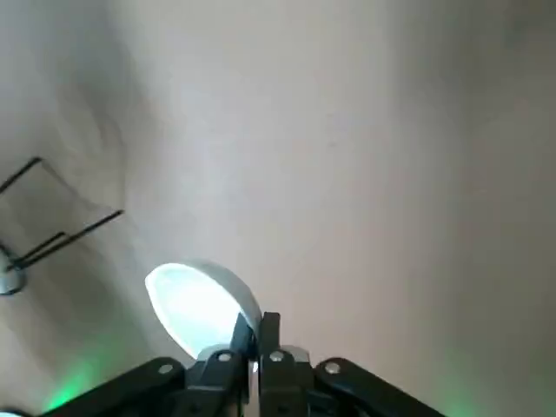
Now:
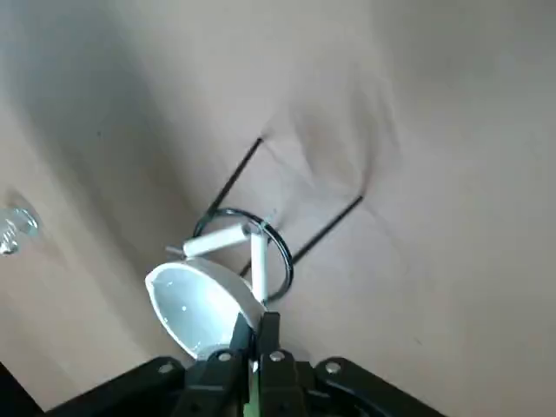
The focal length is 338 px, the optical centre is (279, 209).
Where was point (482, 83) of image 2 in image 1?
[167, 150]
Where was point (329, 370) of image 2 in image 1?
on the gripper
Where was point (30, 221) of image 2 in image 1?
out of view
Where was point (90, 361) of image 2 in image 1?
out of view
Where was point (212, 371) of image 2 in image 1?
on the gripper
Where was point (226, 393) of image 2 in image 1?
on the gripper
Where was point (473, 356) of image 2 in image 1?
hidden
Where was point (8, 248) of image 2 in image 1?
out of view
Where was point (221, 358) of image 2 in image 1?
on the gripper
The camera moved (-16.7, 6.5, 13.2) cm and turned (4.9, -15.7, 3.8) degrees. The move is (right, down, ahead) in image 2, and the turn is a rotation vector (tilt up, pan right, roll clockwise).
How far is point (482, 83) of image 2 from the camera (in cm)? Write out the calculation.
In image 1: (167, 150)
Lens distortion: small
Corrected for the turn = (167, 150) rotated by (-4.9, 15.7, -3.8) degrees = (262, 186)
Parallax in x = 262 - 482 = -220 px
Pixels from centre = 262 - 279 = -17 px
Depth = (focal length * move right - pixels from centre * move ahead) / parallax = (338 * (-16.7) - (-17) * 13.2) / (-220) = (-5644.6 - (-224.4)) / (-220) = -5420.2 / (-220) = 24.6 cm
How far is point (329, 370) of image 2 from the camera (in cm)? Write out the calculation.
In image 1: it moves with the camera, so can't triangulate
Estimated depth ≈ 10.1 cm
